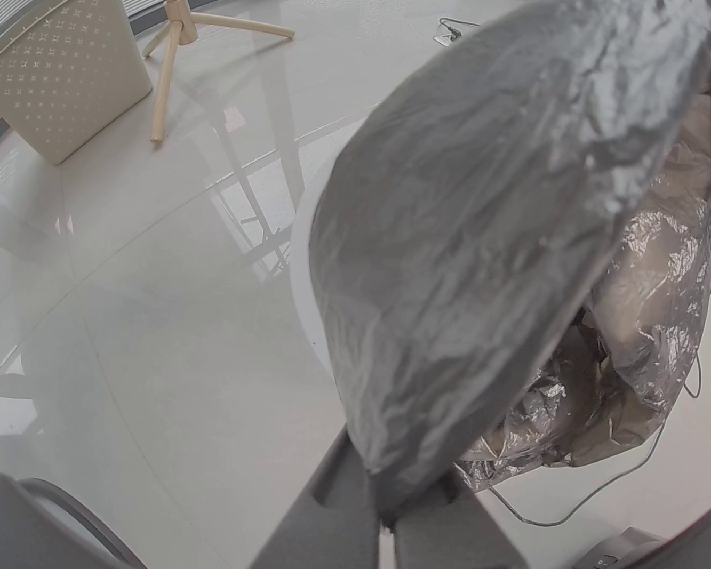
What is the true 3D distance from the spot at pixel (351, 91) to the spot at pixel (284, 153)?
A. 15 cm B. 23 cm

B.

What's farther from the viewpoint: the spot at pixel (269, 231) or the spot at pixel (337, 77)?
A. the spot at pixel (269, 231) B. the spot at pixel (337, 77)

B.

For this image, determine the depth of the spot at pixel (300, 399).
A. 35 cm B. 58 cm C. 22 cm

A.

What's the camera depth reading for the spot at pixel (128, 259)?
A. 40 cm B. 28 cm

A.

distance camera the spot at pixel (284, 153)
A. 5 cm B. 10 cm C. 21 cm D. 47 cm

D.

Work out whether the spot at pixel (134, 197) or the spot at pixel (351, 91) is the more distant one.
A. the spot at pixel (134, 197) B. the spot at pixel (351, 91)

B.

